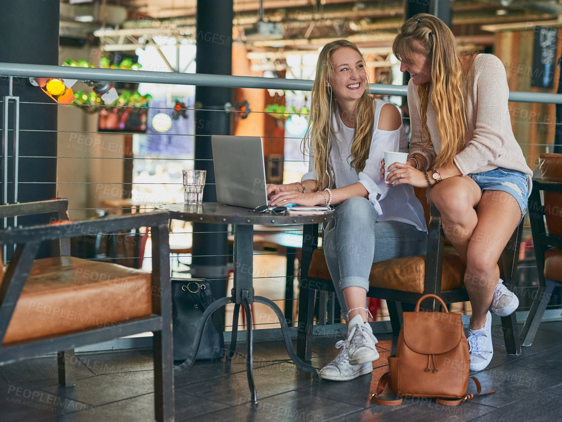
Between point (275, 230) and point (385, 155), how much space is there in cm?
649

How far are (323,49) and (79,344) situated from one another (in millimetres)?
1515

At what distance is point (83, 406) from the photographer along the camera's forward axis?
7.23ft

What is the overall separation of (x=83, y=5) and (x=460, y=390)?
11528 mm

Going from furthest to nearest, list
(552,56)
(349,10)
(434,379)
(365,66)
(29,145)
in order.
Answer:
(349,10) > (552,56) > (29,145) > (365,66) > (434,379)

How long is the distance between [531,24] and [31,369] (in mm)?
10628

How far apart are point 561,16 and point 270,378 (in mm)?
9887

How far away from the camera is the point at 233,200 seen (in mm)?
2445

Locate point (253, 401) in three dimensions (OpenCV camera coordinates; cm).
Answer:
(-9, 62, 226)

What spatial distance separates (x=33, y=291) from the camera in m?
1.77

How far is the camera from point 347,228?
2.42 m

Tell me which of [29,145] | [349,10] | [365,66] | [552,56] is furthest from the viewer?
[349,10]

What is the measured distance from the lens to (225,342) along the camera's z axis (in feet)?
10.2

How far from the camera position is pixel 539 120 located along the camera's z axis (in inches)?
457

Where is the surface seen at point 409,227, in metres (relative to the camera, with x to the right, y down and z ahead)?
(0.50, 0.07, 2.67)

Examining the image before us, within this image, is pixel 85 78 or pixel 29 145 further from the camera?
pixel 29 145

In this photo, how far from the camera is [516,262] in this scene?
2.82 metres

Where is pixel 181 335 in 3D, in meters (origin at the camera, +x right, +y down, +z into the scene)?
(-0.38, 0.48, 2.66)

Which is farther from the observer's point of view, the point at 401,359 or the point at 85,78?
the point at 85,78

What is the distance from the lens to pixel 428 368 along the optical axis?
7.28 feet

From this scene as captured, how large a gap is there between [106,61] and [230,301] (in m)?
8.36

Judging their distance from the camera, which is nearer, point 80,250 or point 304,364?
point 304,364

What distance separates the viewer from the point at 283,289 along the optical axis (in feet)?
26.0
